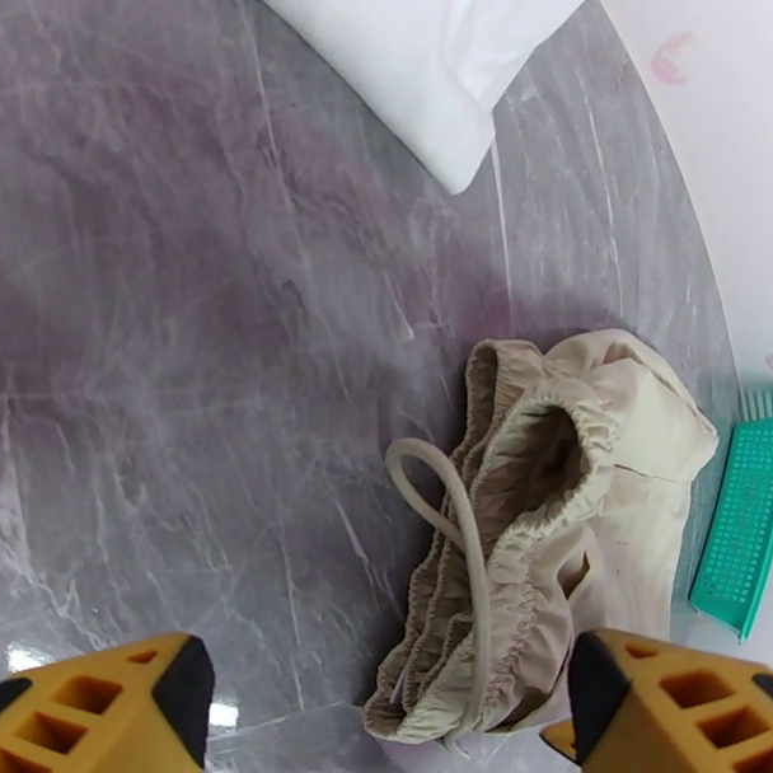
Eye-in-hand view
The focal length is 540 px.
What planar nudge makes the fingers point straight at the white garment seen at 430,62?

Shift 1.1 centimeters to the right and 11.4 centimeters up.

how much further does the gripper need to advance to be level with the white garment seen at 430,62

12.7 centimeters.

